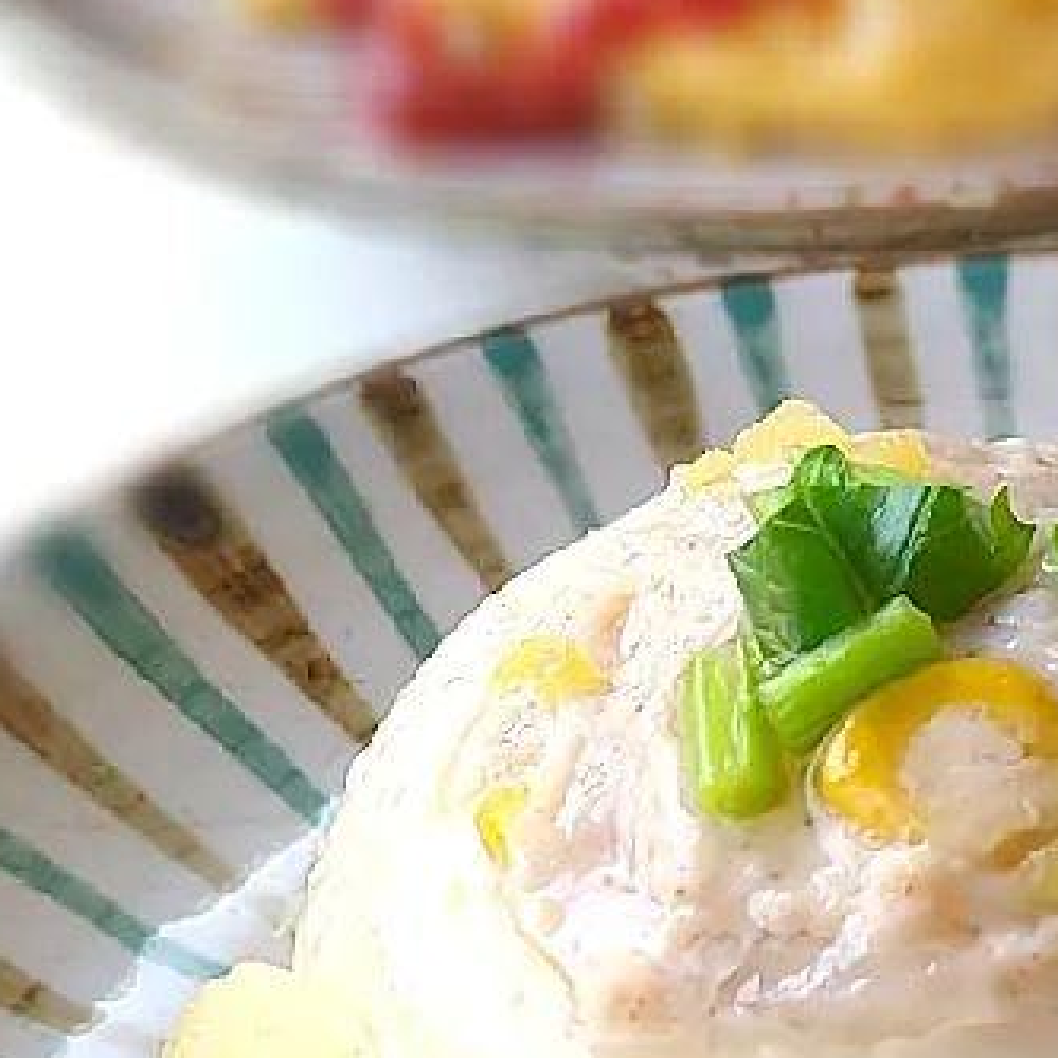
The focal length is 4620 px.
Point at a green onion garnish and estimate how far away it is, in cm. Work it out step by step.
Position in the image: (868, 551)
Opposite edges: (732, 573), (1030, 529)
Size in pixels = sqrt((1030 - 732)^2 + (573 - 529)^2) = 301 px
True size: about 1.5 cm
Distance from the camera = focal length * true size / size in pixels = 4620 * 1.5 / 301 = 23.0 cm
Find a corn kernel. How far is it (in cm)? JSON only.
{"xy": [970, 773], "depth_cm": 21.9}
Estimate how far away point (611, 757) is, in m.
0.228
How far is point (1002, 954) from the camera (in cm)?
21.8
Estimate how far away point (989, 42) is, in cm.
37.3
